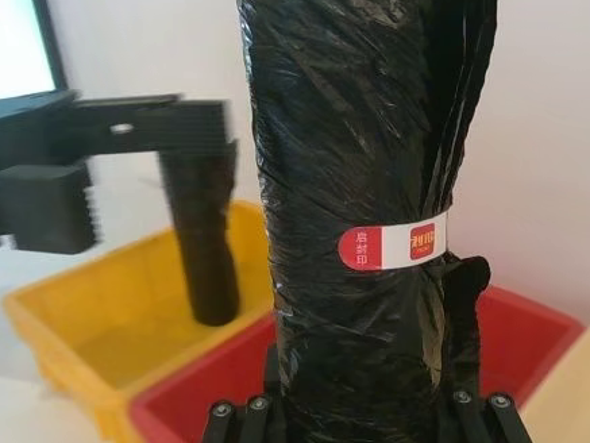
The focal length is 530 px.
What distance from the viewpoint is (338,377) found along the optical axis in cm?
13.2

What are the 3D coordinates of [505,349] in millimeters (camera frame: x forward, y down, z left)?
(381, 95, -157)

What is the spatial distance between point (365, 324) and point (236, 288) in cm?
34.8

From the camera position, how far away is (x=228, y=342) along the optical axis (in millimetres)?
339

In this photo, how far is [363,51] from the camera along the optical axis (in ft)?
0.336

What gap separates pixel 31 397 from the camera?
0.409m

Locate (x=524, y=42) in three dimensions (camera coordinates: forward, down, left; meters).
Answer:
(0.384, -0.133, -0.170)

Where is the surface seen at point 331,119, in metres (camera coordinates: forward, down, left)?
(0.109, -0.021, -0.008)

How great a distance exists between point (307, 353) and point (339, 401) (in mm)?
16

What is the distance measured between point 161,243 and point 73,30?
61.0 centimetres

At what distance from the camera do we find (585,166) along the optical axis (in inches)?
15.02

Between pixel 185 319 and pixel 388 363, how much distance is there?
0.366 m

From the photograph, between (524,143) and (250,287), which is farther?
(250,287)

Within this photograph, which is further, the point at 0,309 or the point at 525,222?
the point at 0,309

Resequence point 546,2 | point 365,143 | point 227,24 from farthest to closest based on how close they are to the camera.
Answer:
point 227,24 > point 546,2 > point 365,143

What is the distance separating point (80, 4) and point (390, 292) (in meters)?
0.890

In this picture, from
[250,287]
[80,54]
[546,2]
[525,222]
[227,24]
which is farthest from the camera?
[80,54]

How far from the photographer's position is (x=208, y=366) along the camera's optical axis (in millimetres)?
323

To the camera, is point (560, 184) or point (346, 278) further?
point (560, 184)

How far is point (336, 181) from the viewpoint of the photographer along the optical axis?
11.4 cm

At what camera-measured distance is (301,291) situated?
0.418ft

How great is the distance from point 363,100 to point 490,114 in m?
0.357

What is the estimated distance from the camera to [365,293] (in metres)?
0.122
